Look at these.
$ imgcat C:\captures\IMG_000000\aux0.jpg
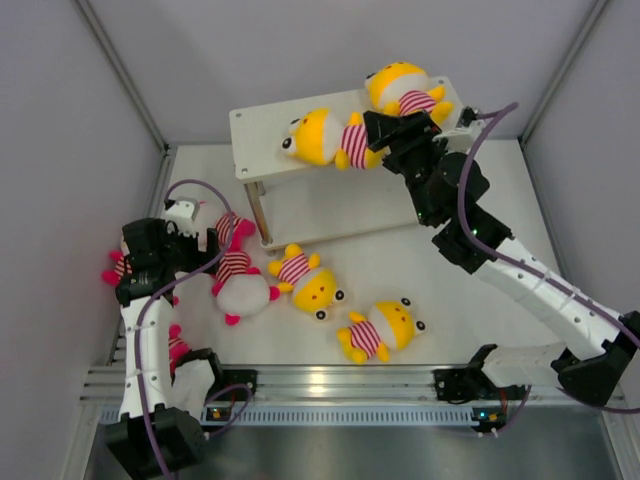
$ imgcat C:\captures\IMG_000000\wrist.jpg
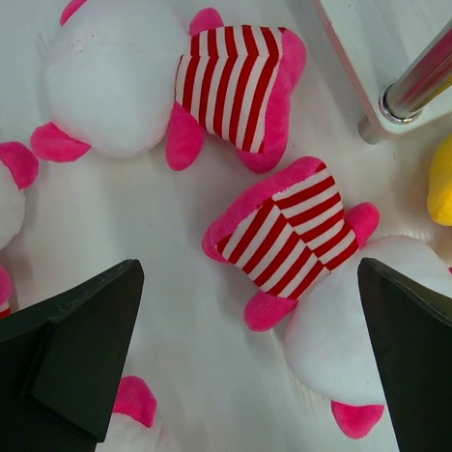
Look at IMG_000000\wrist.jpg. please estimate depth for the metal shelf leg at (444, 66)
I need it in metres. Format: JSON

{"estimate_m": 0.187}

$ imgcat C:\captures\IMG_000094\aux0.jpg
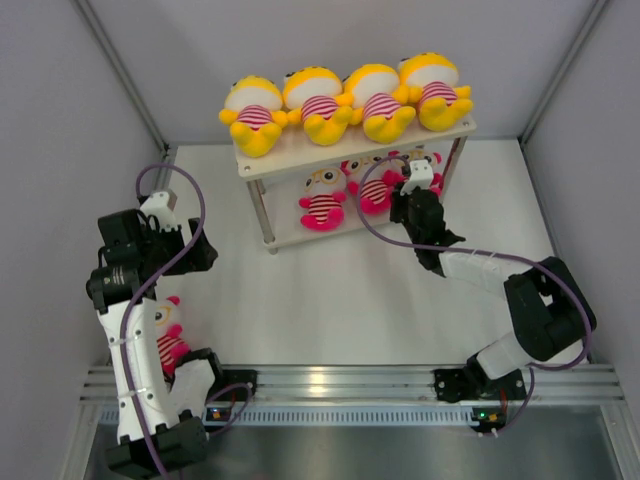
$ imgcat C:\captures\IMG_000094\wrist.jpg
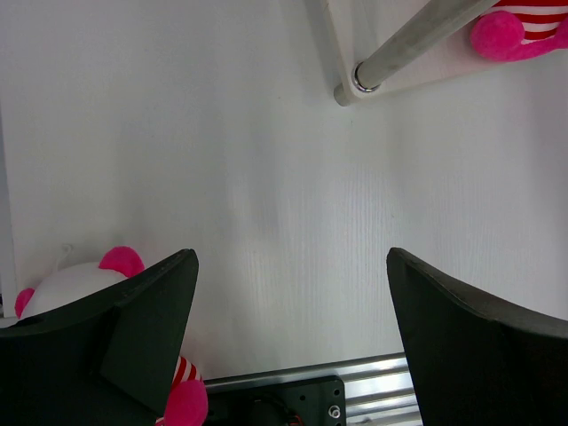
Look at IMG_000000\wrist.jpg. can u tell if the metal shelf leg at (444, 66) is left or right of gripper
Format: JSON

{"estimate": "right"}

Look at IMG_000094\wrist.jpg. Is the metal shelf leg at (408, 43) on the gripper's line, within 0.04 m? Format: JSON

{"estimate": false}

